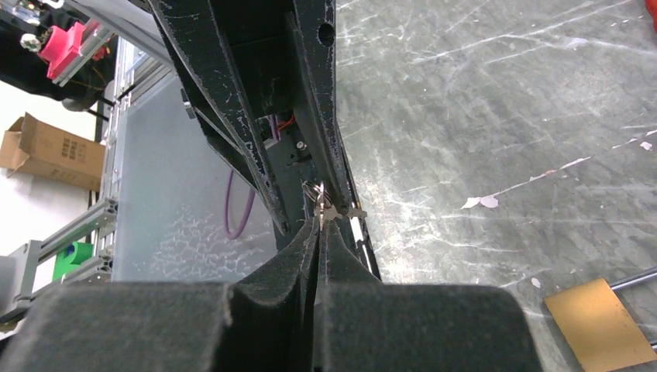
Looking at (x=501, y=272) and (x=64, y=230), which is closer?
(x=501, y=272)

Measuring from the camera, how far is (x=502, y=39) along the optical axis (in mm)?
365

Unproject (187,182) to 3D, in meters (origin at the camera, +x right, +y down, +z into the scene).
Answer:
(-0.255, -0.003, 0.580)

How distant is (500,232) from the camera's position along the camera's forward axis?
307mm

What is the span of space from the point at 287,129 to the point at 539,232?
336 millimetres

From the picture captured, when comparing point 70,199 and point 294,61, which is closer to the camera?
point 294,61

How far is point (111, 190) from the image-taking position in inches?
28.10

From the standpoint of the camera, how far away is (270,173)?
150 mm

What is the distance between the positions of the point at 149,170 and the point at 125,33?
0.831ft

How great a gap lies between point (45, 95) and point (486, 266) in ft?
5.110

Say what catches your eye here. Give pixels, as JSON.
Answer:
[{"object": "key", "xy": [328, 210]}]

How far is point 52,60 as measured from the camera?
1.086 m

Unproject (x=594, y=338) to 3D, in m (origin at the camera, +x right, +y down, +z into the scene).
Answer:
(0.187, 0.110, 0.239)

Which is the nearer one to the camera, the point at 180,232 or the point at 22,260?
the point at 180,232

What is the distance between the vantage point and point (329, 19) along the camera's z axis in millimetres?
143

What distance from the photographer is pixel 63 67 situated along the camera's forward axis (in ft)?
3.582

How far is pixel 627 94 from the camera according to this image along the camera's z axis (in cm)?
28.9

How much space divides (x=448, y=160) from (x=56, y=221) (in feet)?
9.181
